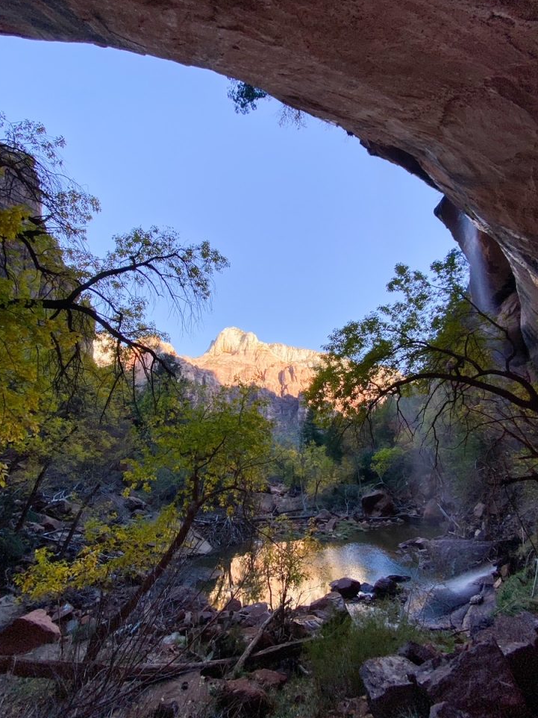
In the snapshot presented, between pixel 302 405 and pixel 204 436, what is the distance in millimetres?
2412

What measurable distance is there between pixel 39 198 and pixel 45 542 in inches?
555

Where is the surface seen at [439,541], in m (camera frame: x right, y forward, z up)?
(7.36, 17.53, -7.88)

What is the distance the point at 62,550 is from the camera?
13526 millimetres

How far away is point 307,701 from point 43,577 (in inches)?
188

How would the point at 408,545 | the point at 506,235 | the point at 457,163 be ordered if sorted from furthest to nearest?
the point at 408,545 > the point at 506,235 > the point at 457,163

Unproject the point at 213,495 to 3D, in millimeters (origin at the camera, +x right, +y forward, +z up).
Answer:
(-1245, 9066, -3083)

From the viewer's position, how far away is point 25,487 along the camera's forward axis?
49.7 feet

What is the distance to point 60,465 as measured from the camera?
48.3 feet

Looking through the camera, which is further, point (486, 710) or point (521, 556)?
point (521, 556)

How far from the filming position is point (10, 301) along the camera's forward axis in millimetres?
3940

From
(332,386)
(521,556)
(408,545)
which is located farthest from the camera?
(408,545)

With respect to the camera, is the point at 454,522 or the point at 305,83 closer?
the point at 305,83

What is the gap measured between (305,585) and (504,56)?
1593 centimetres

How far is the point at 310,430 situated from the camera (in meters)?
42.1

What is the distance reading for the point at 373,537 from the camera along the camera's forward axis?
24480mm

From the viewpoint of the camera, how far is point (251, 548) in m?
8.89

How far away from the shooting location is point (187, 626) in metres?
9.61

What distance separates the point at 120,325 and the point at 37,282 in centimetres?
146

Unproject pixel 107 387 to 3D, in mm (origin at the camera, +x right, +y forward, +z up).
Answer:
(-3446, 8557, -616)

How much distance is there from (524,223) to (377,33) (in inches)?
149

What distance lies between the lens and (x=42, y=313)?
170 inches

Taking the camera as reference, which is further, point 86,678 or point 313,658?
point 313,658
